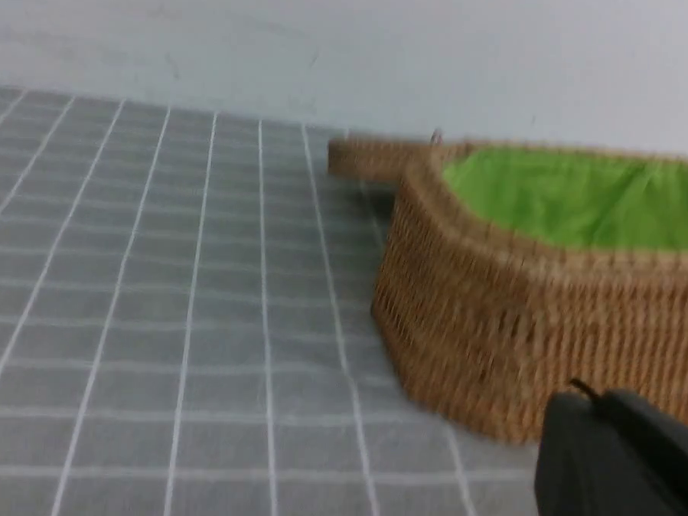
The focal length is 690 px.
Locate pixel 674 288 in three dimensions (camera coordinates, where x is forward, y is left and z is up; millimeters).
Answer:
(345, -162, -15)

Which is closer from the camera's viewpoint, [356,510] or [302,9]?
[356,510]

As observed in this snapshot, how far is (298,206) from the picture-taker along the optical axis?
56.9 cm

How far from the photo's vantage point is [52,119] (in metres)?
0.628

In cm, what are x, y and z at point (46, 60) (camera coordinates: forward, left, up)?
(67.6, 29.2, 19.4)

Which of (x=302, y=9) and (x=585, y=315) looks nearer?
(x=585, y=315)

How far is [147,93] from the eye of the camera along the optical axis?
70.7 cm

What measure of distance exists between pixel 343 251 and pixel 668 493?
436 millimetres

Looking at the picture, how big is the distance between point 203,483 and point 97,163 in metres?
0.347

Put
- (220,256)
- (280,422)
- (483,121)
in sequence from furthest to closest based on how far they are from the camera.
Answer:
1. (483,121)
2. (220,256)
3. (280,422)

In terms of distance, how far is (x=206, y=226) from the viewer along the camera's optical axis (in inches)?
20.33

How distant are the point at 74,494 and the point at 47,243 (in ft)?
0.716

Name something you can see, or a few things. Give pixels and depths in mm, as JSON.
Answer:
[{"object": "basket", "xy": [592, 321], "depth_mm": 346}]

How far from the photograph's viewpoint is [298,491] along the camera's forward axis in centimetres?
31.7

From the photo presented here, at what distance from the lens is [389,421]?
14.42 inches

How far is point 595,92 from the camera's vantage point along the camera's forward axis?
772 mm

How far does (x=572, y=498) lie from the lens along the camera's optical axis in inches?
3.77

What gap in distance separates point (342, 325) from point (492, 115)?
16.76 inches
